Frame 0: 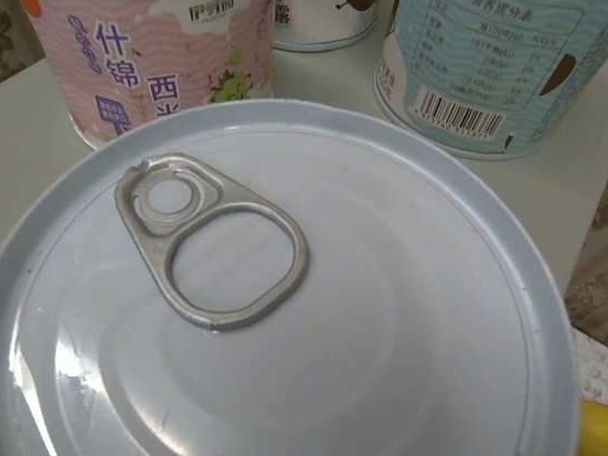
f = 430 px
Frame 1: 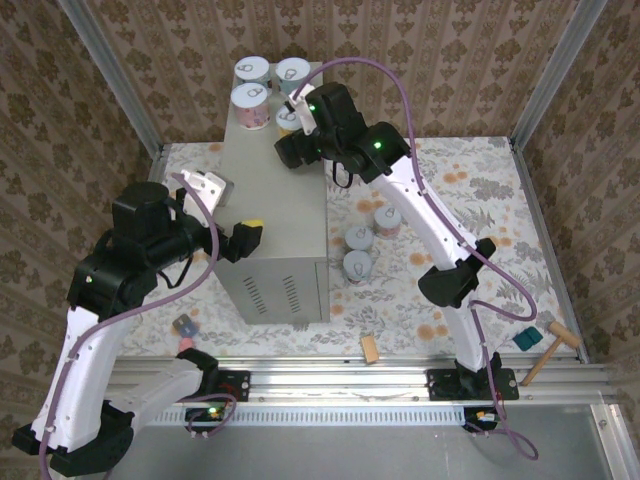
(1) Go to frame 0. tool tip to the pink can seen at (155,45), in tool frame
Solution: Left by 34 millimeters, up by 71 millimeters, forward by 49 millimeters
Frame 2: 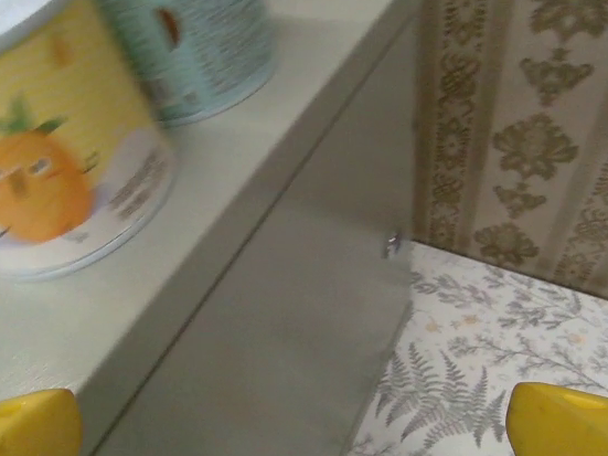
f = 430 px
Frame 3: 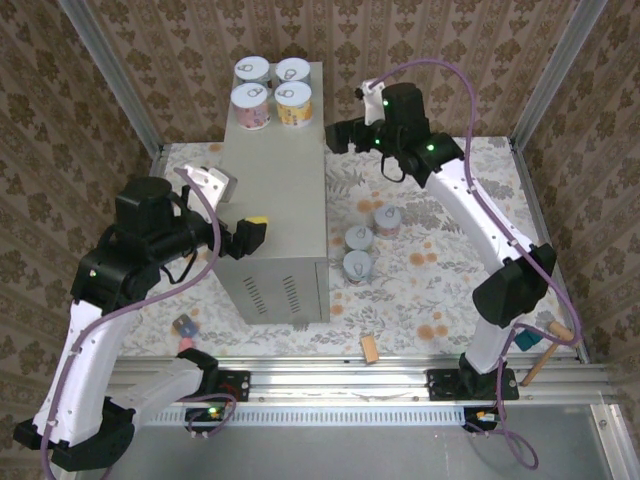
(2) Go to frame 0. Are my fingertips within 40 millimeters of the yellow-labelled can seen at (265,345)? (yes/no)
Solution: Yes
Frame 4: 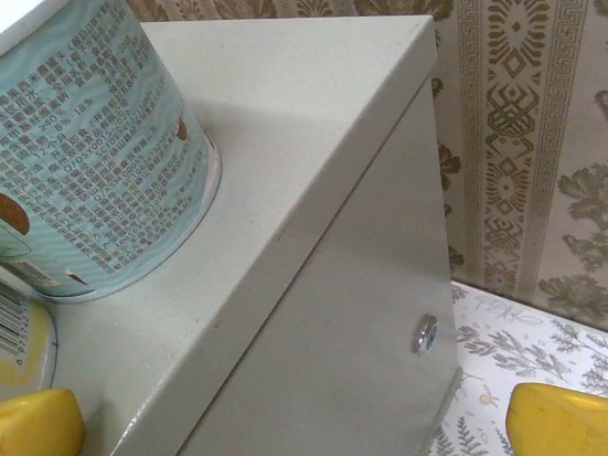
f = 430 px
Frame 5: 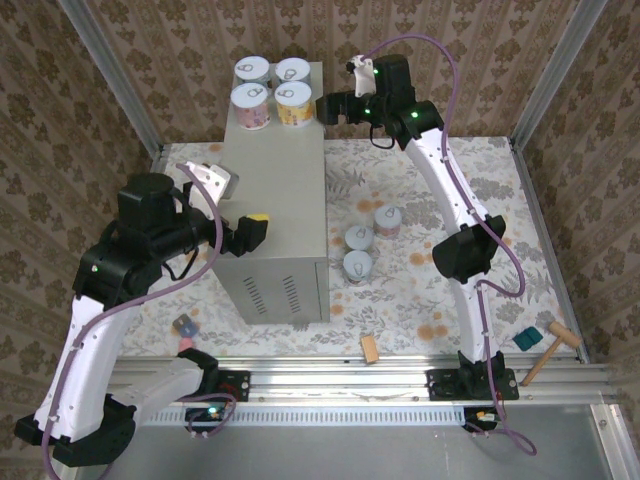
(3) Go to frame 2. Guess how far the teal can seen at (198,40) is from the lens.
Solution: About 147 millimeters
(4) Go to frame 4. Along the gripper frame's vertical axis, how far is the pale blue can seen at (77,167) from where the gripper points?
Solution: Up by 47 millimeters
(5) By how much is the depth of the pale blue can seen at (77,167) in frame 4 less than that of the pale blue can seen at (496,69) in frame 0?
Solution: 34 millimeters
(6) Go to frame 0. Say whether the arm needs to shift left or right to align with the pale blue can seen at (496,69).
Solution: Right
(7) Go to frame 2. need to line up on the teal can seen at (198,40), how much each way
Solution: Left by 32 millimeters, up by 73 millimeters
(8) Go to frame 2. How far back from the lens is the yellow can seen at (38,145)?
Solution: About 106 millimeters
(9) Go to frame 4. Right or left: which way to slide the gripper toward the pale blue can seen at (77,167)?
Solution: Left
